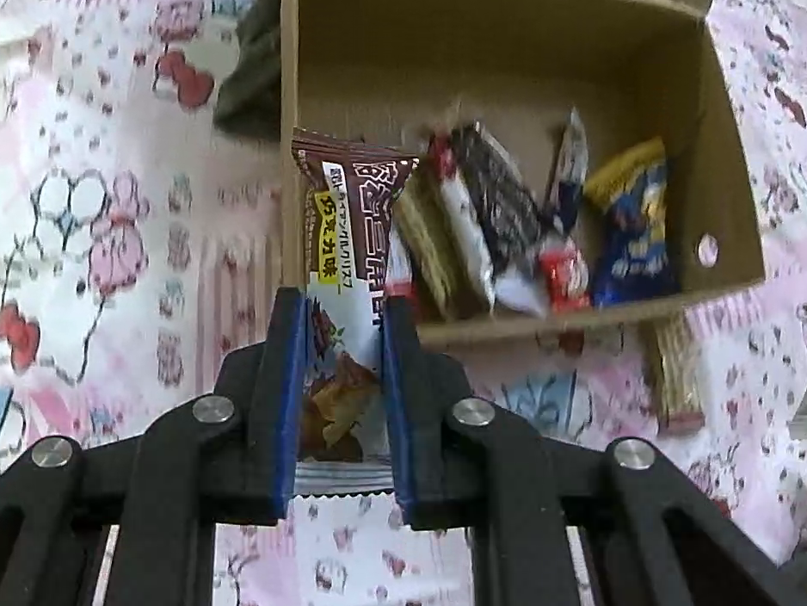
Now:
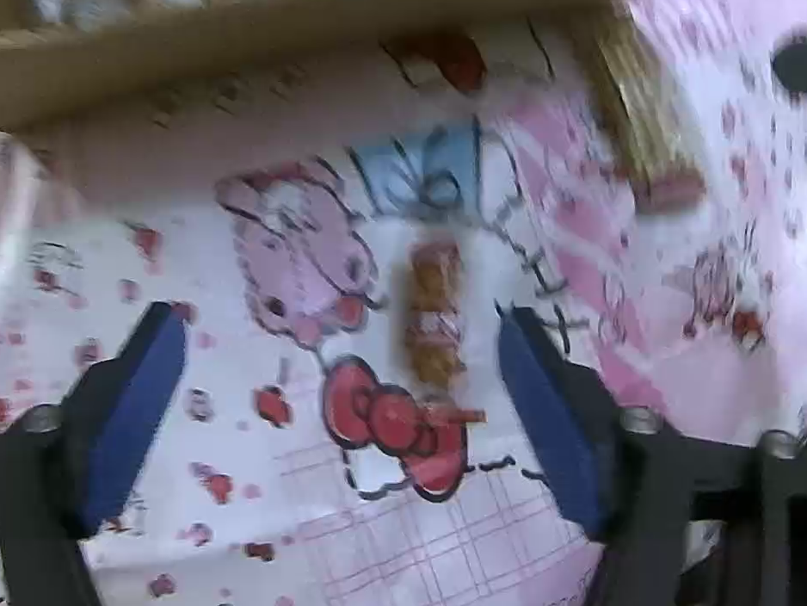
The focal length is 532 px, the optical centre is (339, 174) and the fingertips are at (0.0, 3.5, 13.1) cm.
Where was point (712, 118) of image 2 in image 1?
[720, 375]
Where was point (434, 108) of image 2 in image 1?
[552, 363]
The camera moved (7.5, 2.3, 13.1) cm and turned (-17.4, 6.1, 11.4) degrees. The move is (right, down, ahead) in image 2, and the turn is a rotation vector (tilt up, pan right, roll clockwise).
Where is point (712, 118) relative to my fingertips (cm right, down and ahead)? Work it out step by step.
Match in image 1: (720, 375)
Lens distortion: too large to triangulate
Depth ≈ 20.9 cm
Right of the camera ≈ 18.0 cm
Down from the camera ≈ -2.7 cm
From the fingertips = (right, down, depth) − fingertips = (18.0, -2.7, 20.9) − (0.0, 3.5, 13.1) = (18.0, -6.2, 7.8) cm
Between the fingers? no
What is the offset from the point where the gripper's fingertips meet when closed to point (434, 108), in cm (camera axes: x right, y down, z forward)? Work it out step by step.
Match in image 1: (552, 363)
Lens distortion: too large to triangulate
Depth ≈ 20.0 cm
Right of the camera = (x − centre x) × depth / focal length = (434 − 339) × 20.0 / 532 = 3.6 cm
Down from the camera = (y − centre y) × depth / focal length = (108 − 174) × 20.0 / 532 = -2.5 cm
From the fingertips = (right, down, depth) − fingertips = (3.6, -2.5, 20.0) − (0.0, 3.5, 13.1) = (3.6, -6.0, 6.9) cm
Between the fingers? no
